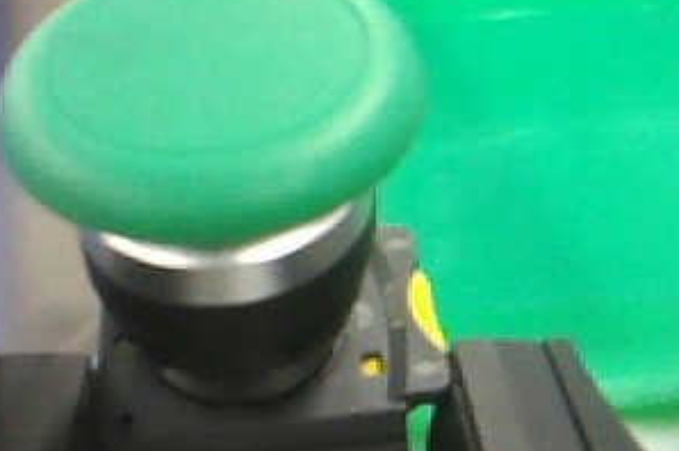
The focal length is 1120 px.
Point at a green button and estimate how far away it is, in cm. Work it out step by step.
Location: (208, 101)
Edge pixels: (5, 146), (416, 54)
Apparent size = sqrt((416 - 5)**2 + (146 - 54)**2) = 421 px
True size ~ 3.6 cm
Distance = focal length * true size / apparent size = 1120 * 3.6 / 421 = 9.6 cm
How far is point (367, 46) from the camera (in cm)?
9.6
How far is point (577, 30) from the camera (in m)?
0.505
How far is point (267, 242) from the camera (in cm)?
9.0
